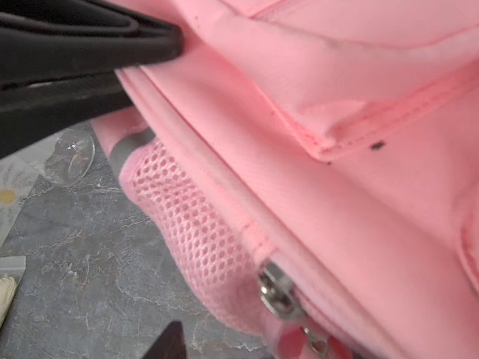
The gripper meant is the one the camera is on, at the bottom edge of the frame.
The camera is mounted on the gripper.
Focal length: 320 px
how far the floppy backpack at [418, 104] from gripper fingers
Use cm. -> 8.0 centimeters
